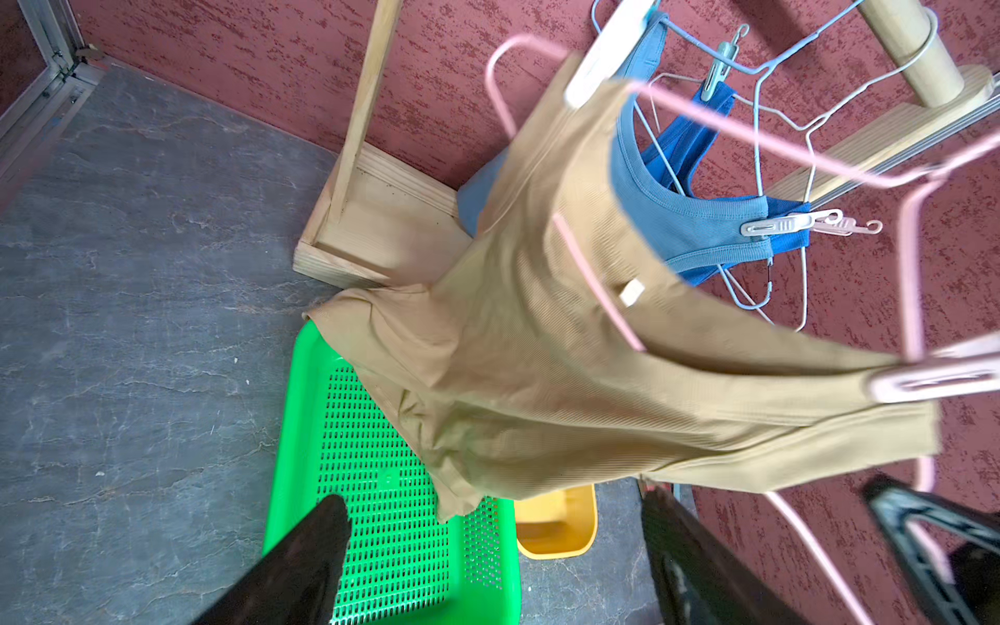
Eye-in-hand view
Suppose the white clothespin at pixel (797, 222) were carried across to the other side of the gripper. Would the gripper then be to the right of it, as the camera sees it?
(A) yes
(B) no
(A) yes
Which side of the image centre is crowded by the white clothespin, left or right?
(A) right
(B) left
(A) right
